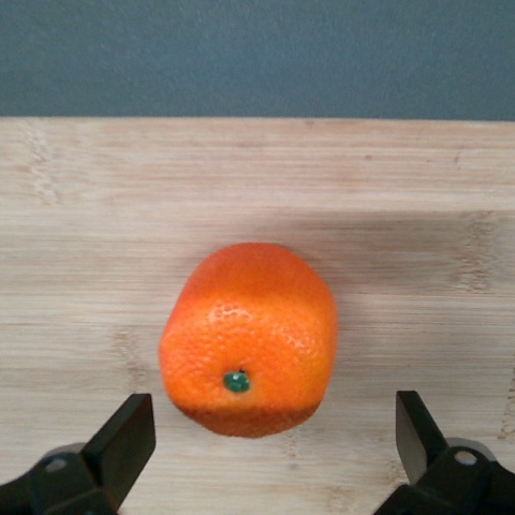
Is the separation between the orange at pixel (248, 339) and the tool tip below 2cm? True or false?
false
